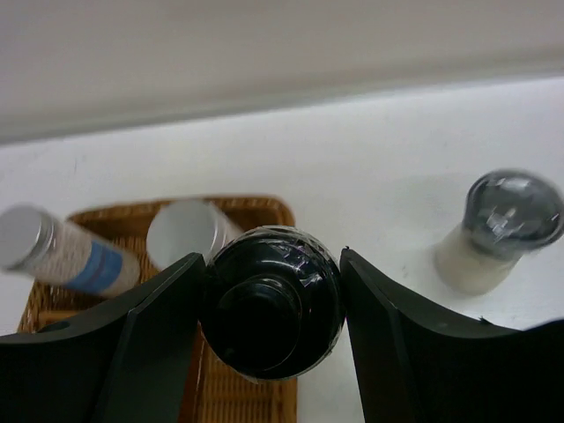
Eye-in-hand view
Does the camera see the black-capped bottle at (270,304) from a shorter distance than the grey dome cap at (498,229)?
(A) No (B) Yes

B

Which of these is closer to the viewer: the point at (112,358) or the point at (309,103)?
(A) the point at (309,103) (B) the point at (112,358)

B

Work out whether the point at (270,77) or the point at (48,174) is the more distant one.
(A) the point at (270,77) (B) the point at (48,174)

B

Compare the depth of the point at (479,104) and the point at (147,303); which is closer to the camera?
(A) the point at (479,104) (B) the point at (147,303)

B

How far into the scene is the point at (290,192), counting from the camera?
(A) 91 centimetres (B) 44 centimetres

B

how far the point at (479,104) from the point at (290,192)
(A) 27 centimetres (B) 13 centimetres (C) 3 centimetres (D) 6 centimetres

A

